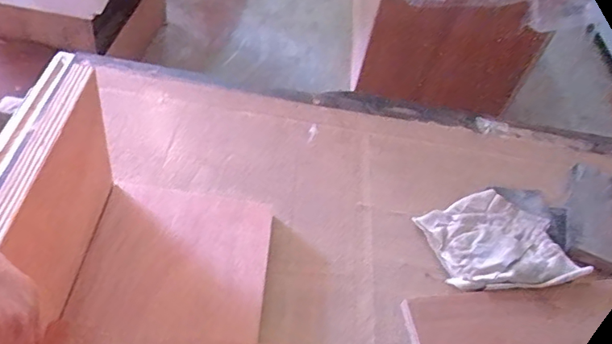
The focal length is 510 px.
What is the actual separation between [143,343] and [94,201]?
0.151 metres

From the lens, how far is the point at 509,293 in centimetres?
52.4

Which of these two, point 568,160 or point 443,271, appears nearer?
point 443,271

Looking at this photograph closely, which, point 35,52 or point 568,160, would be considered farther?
point 35,52

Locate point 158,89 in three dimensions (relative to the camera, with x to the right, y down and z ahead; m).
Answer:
(-0.202, -0.113, 0.701)

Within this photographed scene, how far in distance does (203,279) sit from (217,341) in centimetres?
7.0

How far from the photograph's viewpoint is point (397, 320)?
0.506 m

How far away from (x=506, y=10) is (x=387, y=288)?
3.286 ft

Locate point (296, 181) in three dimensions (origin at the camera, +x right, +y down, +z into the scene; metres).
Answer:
(-0.012, 0.012, 0.621)

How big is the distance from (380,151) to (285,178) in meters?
0.142

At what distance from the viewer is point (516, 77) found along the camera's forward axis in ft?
5.233

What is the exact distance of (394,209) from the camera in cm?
60.3

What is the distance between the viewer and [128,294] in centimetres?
47.5

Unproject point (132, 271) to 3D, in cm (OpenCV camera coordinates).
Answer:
(-16.8, 9.6, 49.5)

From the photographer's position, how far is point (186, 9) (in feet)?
5.823

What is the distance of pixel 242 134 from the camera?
0.664 meters

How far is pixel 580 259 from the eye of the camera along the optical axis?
572 mm

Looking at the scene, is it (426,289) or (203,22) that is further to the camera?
(203,22)

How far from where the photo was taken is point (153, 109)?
677mm

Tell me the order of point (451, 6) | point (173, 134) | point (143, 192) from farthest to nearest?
point (451, 6) > point (173, 134) > point (143, 192)

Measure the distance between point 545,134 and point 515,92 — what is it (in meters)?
0.982

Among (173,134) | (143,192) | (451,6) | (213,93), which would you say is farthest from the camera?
(451,6)

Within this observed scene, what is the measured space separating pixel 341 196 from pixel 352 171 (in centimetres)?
5.1
